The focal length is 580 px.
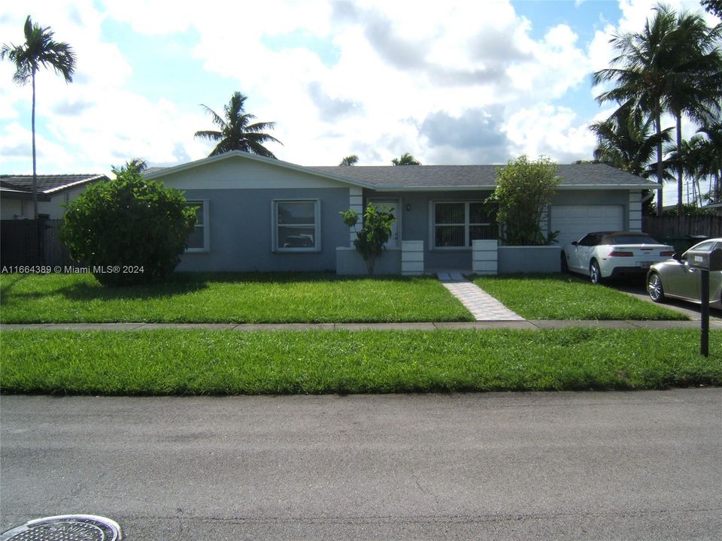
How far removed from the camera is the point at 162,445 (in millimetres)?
4820

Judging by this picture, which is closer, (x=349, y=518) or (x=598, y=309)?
(x=349, y=518)

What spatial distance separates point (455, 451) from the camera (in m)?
4.64

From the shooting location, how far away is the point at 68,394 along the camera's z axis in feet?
20.7

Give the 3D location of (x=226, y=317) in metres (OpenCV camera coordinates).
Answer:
(-2.37, 0.83, 10.27)

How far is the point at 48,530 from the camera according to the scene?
11.5ft

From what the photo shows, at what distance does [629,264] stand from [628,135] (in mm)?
19930

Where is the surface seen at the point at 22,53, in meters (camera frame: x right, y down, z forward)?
(-12.21, -7.84, 21.12)

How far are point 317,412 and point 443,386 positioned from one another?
4.92 ft

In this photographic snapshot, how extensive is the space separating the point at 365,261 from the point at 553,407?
10493mm

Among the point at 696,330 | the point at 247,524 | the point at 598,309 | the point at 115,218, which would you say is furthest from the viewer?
the point at 115,218

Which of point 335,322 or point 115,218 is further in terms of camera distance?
point 115,218

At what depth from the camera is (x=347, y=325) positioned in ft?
31.9

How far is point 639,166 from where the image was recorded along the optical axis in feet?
102

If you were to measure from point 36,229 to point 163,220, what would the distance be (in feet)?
23.9

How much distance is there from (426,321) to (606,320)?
3142 mm

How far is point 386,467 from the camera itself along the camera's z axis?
171 inches

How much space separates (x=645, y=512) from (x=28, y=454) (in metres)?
4.56

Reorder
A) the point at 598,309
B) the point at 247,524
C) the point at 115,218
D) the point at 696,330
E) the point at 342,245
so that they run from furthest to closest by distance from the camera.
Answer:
the point at 342,245 → the point at 115,218 → the point at 598,309 → the point at 696,330 → the point at 247,524

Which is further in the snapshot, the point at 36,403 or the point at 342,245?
the point at 342,245

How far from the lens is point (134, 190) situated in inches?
549

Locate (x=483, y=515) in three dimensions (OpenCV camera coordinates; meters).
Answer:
(0.76, 1.52, 3.62)

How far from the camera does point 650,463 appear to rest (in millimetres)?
4371
